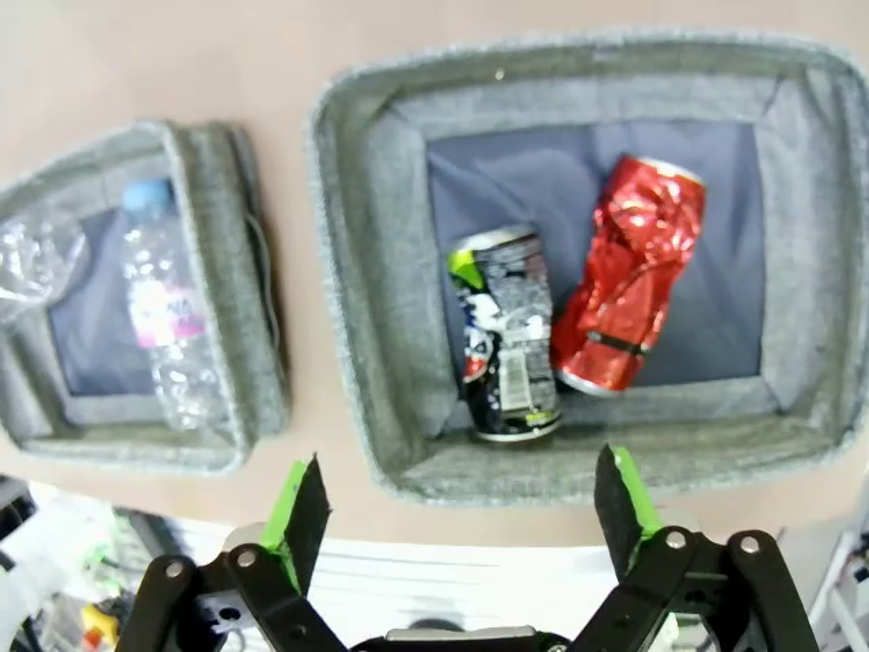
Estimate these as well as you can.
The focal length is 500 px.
gripper opening for the dark printed can at x=505, y=333 (cm) = 4.5
point-to-point distance the dark printed can at x=505, y=333–the red crushed can at x=627, y=276 (cm) = 7.0
the dark printed can at x=505, y=333 size along longest axis (cm) = 11.4
